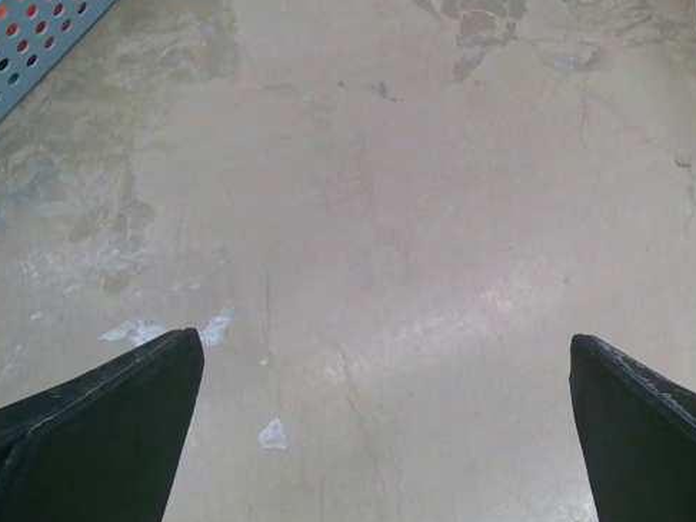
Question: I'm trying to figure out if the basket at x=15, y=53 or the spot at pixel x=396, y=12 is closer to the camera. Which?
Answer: The basket at x=15, y=53

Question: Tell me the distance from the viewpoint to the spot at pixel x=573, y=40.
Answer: Approximately 17.7 inches

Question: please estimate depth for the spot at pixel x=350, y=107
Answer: Approximately 16.3 inches

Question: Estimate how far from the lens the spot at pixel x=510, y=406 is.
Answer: Approximately 14.8 inches

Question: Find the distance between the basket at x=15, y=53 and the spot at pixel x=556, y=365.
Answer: Approximately 14.4 inches

